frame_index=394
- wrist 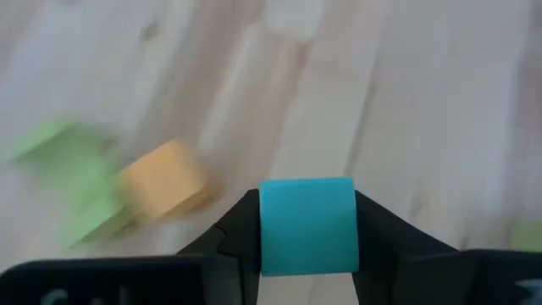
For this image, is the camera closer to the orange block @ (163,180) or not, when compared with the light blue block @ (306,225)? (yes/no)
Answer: No.
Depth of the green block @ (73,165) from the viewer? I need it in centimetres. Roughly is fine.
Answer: 15 cm.
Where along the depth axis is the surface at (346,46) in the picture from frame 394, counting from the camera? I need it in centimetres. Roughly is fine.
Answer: 18 cm.
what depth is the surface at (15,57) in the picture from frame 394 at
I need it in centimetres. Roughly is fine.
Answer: 17 cm.
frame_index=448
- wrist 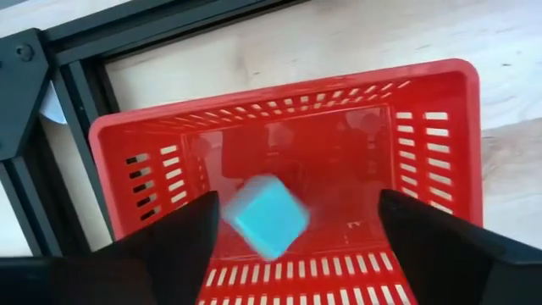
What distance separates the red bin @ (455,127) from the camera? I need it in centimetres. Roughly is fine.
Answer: 11 cm.
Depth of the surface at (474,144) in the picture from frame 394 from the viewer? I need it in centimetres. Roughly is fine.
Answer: 16 cm.
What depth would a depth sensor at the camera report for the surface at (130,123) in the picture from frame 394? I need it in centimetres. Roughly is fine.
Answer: 16 cm.
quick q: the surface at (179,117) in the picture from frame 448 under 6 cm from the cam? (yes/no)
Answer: No.
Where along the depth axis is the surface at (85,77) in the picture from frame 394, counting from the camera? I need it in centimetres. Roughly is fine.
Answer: 17 cm.
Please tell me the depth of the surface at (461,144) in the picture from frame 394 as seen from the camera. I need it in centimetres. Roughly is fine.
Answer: 16 cm.
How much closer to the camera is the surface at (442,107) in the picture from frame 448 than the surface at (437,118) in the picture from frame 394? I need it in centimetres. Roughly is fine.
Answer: 5 cm.
